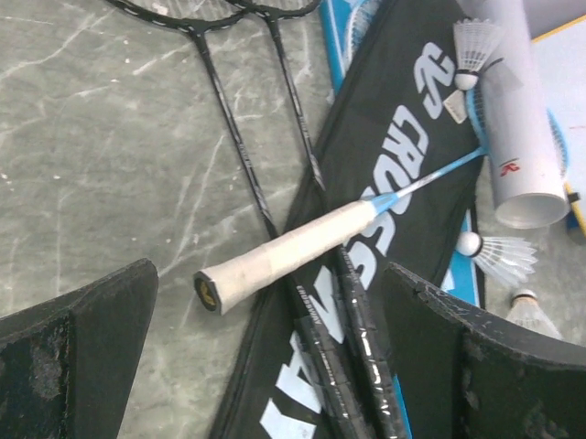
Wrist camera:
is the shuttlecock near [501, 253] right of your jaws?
Yes
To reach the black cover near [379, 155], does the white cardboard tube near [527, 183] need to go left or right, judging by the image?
Left
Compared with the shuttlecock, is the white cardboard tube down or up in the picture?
Up
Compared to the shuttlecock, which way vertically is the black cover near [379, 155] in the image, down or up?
Up
